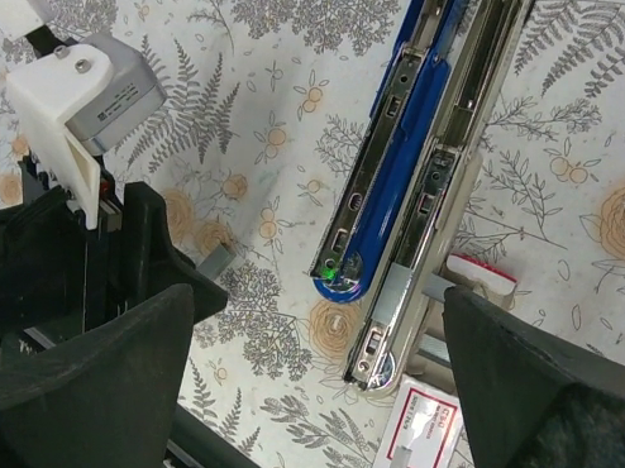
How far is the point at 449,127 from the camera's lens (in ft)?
0.84

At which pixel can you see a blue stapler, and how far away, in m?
(397, 154), 0.279 m

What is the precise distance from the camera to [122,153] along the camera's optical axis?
1.239 ft

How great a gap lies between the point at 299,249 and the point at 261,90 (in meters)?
0.11

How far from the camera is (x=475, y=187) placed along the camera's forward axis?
10.81 inches

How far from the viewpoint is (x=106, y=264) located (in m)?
0.23

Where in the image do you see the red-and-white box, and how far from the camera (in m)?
(420, 445), 0.264 m

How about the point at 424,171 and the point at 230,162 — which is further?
the point at 230,162

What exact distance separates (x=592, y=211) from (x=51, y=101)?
25.3cm

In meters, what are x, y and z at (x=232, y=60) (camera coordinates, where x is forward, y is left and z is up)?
(0.342, 0.055, 0.120)

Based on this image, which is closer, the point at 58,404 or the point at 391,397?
the point at 58,404

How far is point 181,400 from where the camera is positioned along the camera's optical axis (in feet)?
1.13

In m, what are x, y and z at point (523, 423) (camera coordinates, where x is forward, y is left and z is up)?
(0.089, -0.039, -0.035)

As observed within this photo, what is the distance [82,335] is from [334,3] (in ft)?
0.91

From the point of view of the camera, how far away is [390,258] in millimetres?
265

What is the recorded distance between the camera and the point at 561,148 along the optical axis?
257mm

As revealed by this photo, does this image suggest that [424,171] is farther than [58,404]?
Yes

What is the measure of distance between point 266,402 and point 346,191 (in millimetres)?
148

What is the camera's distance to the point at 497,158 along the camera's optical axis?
270 millimetres

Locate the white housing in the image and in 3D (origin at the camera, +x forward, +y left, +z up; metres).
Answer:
(62, 91), at (0.189, 0.095, 0.054)
